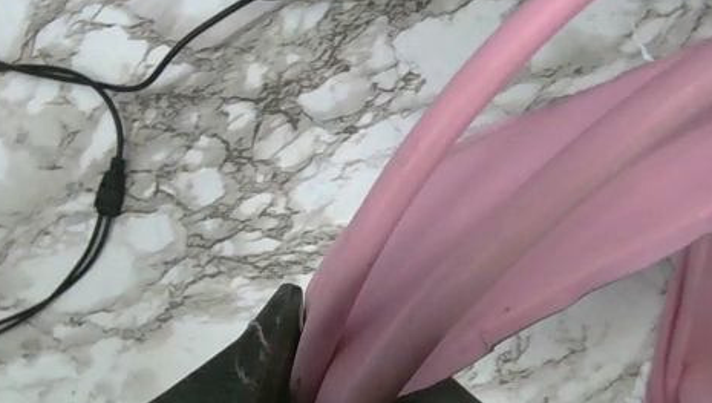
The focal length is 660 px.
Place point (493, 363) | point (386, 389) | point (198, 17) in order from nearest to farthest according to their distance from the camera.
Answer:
1. point (386, 389)
2. point (493, 363)
3. point (198, 17)

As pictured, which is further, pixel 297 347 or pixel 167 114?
pixel 167 114

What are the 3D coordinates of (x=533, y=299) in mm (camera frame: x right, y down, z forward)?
(24, 13, 89)

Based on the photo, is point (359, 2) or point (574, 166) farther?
point (359, 2)

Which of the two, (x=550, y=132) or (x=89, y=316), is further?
(x=89, y=316)

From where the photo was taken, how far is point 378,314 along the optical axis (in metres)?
0.10

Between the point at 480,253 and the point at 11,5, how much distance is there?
41.8 centimetres

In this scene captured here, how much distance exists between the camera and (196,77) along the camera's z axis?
0.38 m

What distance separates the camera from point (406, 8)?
0.35m

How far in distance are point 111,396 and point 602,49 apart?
0.34 meters

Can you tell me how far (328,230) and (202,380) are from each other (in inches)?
10.74

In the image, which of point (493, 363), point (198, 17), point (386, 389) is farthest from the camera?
point (198, 17)

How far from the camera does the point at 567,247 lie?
91 mm

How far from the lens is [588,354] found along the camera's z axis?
1.084ft

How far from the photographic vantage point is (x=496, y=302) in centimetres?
9.0

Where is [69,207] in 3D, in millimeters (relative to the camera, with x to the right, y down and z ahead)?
(-174, 4, 404)

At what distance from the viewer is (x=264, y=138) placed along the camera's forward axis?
1.223 feet

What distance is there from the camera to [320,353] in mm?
97

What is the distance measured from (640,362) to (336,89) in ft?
0.69

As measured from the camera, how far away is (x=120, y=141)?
1.268 ft

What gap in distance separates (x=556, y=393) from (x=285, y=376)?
0.27 m

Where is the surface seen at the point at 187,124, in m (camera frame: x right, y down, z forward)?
(-0.097, -0.044, 0.384)

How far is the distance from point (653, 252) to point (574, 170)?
1.5 cm
